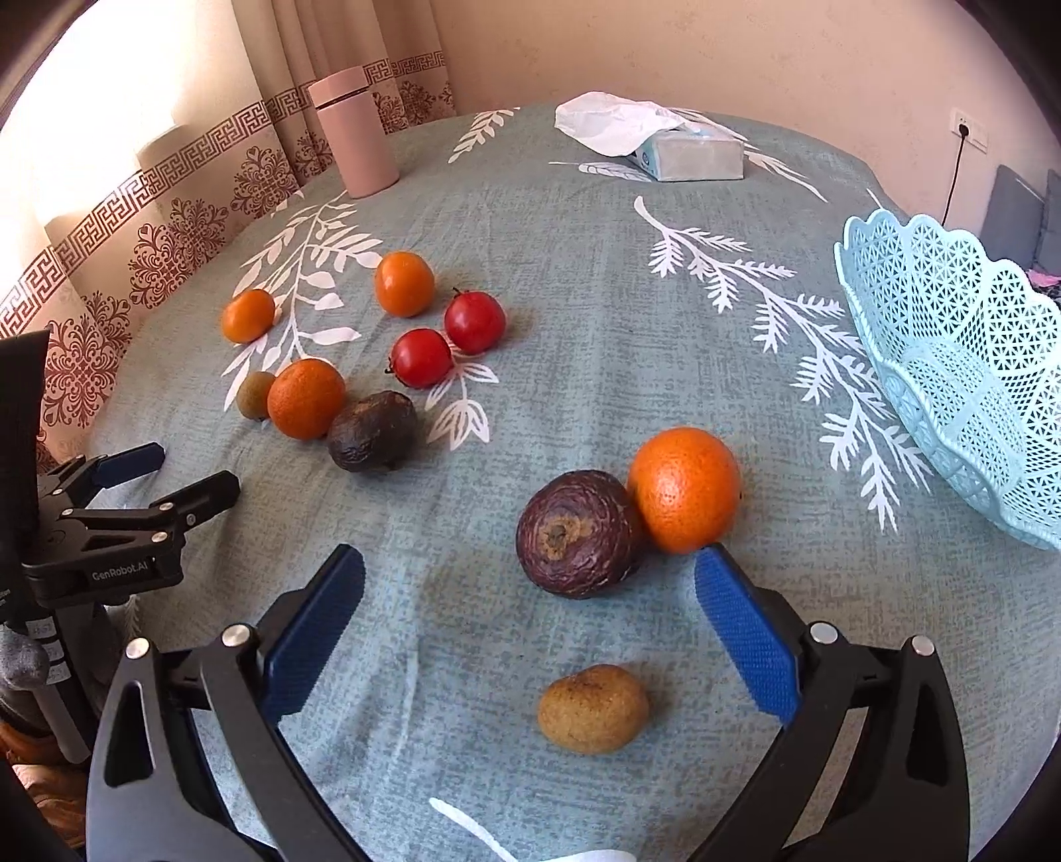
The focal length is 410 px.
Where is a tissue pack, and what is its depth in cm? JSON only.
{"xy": [690, 154], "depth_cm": 26.6}
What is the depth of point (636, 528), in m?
0.110
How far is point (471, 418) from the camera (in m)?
0.173
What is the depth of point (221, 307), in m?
0.289
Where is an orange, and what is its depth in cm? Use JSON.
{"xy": [685, 489], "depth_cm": 10.5}
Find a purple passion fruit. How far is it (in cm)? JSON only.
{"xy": [579, 532], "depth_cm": 11.4}
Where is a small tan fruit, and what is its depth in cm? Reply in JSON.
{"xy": [592, 708], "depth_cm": 8.1}
